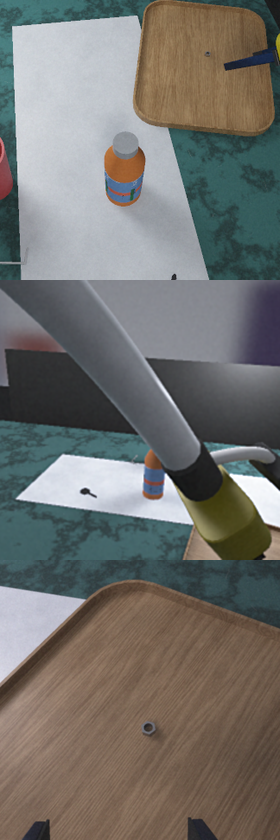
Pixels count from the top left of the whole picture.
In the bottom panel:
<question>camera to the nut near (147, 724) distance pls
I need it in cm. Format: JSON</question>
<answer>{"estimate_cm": 23.4}</answer>
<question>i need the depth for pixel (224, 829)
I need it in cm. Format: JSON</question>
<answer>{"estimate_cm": 19.5}</answer>
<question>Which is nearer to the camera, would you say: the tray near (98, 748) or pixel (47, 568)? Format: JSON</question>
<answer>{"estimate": "tray near (98, 748)"}</answer>
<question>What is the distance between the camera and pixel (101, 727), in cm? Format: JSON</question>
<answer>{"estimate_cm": 24.0}</answer>
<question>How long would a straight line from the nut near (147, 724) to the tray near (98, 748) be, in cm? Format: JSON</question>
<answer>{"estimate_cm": 4.0}</answer>
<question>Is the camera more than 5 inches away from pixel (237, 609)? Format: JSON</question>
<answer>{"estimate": true}</answer>
